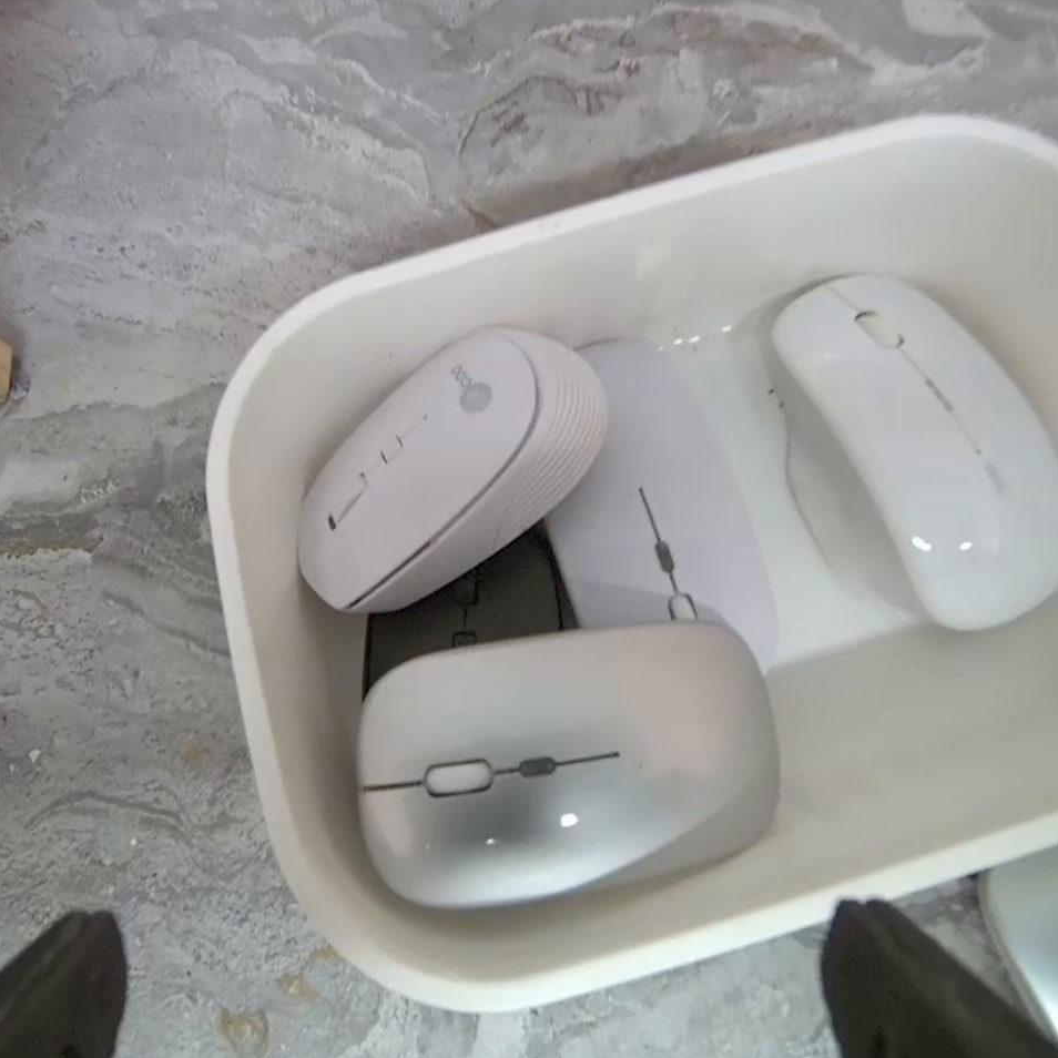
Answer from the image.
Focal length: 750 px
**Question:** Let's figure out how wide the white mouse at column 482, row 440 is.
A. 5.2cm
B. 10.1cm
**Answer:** A.

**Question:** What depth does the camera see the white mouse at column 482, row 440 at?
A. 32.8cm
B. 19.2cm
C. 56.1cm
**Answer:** B.

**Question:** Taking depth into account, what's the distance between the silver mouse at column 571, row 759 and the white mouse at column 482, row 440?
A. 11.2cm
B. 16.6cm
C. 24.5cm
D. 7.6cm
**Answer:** D.

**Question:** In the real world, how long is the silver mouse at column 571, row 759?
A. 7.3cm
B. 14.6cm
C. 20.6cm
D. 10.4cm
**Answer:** D.

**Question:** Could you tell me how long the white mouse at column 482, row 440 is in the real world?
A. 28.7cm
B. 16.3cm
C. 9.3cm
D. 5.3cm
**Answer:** C.

